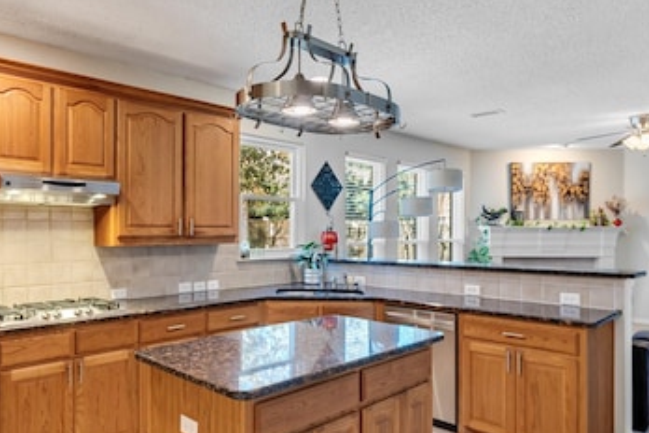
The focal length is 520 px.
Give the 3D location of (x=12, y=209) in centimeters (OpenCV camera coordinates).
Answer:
(-201, -4, 320)

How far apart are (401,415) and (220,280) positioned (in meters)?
2.38

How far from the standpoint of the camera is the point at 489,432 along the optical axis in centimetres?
342

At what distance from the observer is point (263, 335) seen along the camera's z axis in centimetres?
252

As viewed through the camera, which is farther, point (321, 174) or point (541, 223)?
point (541, 223)

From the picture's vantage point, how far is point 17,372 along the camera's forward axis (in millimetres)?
2646

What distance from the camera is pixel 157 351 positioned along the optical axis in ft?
7.02

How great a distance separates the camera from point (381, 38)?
3.31m

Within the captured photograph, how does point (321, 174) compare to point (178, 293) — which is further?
point (321, 174)

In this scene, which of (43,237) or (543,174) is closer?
(43,237)

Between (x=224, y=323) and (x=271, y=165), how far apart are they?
187 centimetres

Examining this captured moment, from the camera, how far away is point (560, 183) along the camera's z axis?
26.5 feet

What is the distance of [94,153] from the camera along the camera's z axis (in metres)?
3.26

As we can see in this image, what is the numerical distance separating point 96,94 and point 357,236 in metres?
3.52

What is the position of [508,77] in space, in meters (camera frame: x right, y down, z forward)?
(1.42, -1.09, 4.26)

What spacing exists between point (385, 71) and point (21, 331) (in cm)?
300

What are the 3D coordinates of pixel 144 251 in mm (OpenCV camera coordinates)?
(-1385, 268, 3881)

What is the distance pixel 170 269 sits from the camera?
4026 mm

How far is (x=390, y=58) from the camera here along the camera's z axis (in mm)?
3714

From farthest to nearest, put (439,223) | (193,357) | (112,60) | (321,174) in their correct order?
1. (439,223)
2. (321,174)
3. (112,60)
4. (193,357)

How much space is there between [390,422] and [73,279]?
7.75 ft

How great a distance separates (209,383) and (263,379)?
7.3 inches

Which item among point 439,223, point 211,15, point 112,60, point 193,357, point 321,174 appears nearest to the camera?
point 193,357
